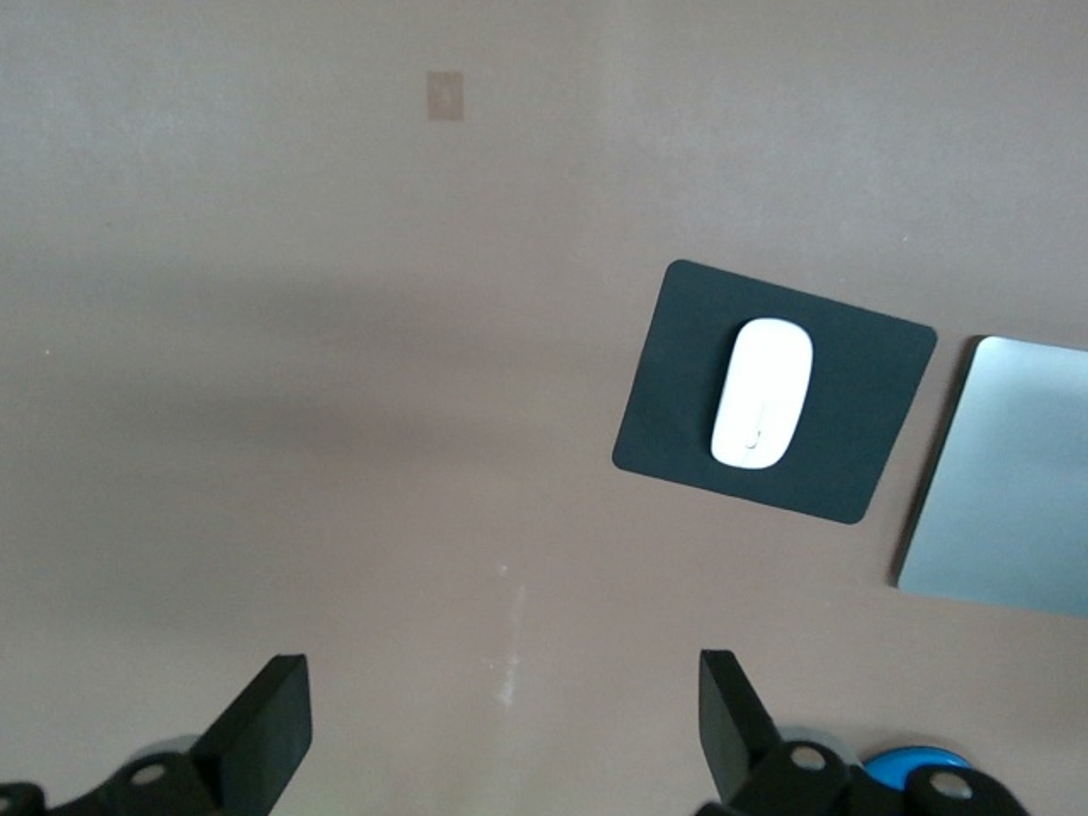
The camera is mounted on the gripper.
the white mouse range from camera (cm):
46.6
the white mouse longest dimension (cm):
11.0
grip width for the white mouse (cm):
5.9
